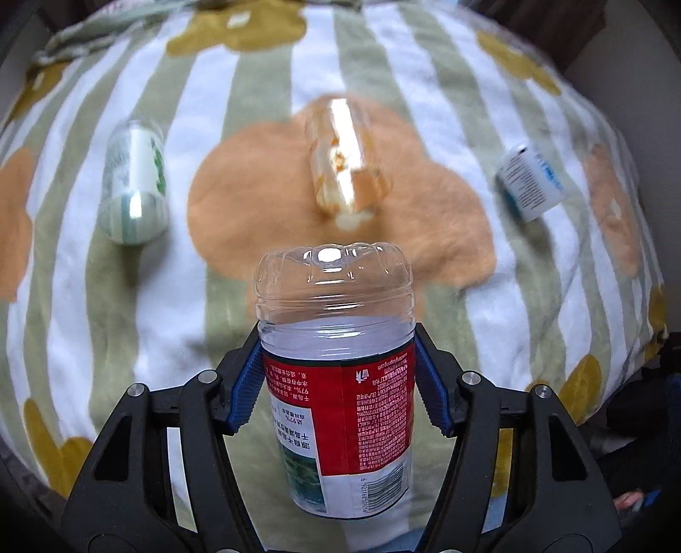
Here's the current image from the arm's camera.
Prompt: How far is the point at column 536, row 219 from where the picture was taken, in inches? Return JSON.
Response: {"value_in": 8.9}

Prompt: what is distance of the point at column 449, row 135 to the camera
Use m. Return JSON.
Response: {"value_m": 0.241}

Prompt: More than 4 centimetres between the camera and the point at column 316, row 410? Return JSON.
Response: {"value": true}

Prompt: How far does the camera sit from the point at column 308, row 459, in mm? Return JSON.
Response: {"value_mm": 78}

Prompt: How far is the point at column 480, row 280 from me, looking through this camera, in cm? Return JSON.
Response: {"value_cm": 19.5}

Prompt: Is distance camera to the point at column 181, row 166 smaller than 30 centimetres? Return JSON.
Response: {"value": true}

